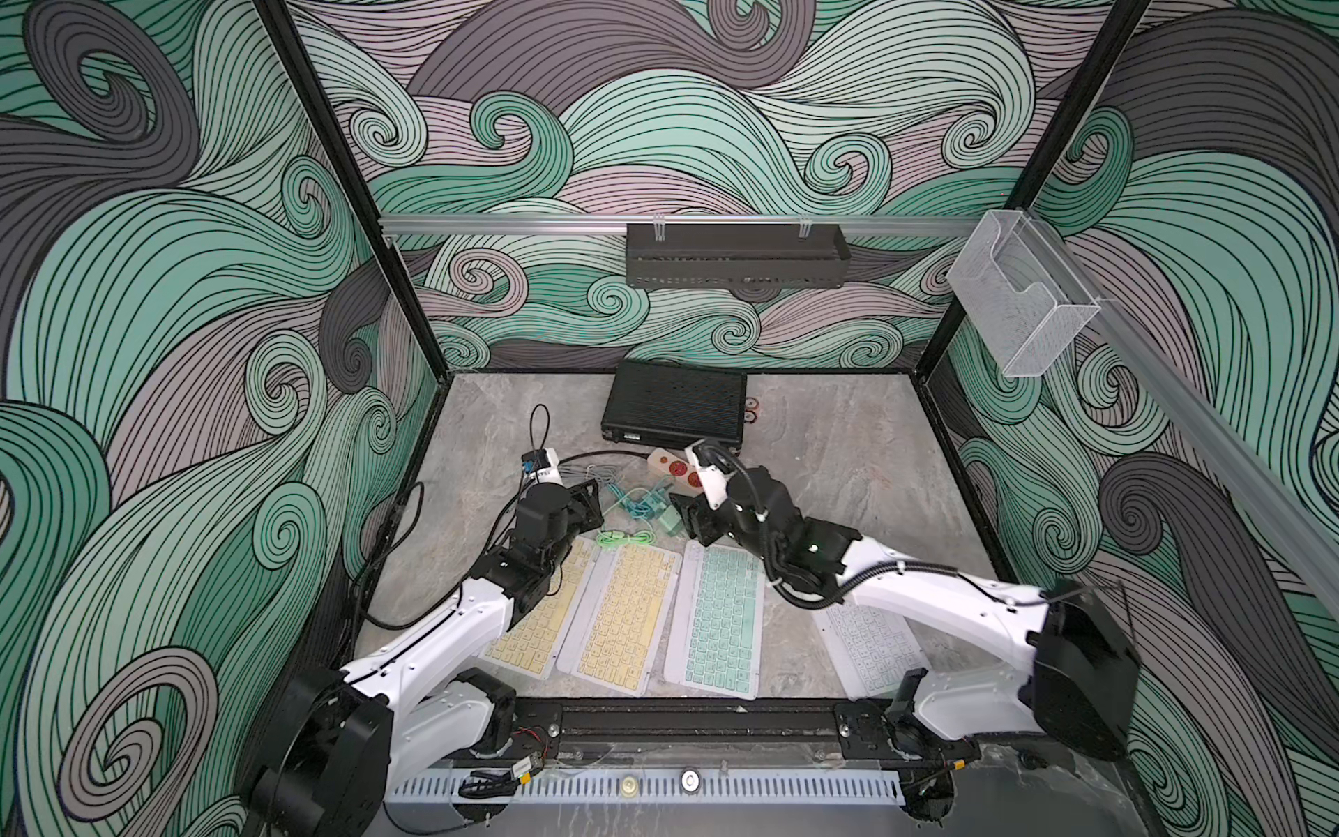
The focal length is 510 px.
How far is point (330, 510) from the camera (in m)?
0.88
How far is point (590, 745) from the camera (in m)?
0.74
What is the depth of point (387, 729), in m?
0.41
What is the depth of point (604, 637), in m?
0.83
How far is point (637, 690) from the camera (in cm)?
78.6
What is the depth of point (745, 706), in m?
0.78
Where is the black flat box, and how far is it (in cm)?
(706, 400), 113.2 cm
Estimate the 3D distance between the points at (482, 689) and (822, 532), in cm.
47.1
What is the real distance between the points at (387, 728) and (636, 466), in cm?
68.5
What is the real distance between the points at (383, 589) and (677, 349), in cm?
78.6
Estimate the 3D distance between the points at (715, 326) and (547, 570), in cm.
73.3
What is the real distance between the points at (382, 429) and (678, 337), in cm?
67.0
